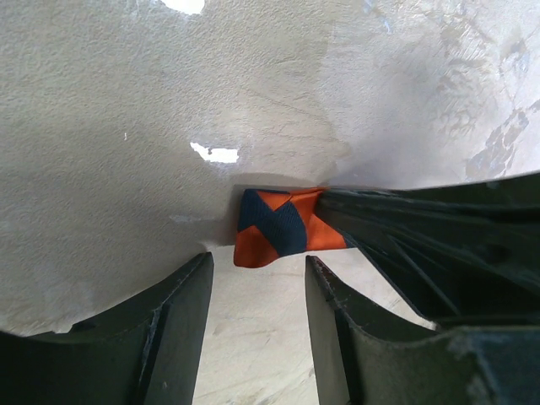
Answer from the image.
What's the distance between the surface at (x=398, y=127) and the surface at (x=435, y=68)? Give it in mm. That's roughly 37 mm.
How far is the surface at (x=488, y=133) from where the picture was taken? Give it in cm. 25.8 cm or so.
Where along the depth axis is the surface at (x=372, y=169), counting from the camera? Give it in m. Its depth is about 0.191 m.
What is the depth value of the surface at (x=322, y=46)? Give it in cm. I'd say 13.2 cm.
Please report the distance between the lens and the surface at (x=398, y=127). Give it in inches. It's roughly 7.4 in from the lens.
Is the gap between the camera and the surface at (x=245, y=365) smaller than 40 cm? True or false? True.
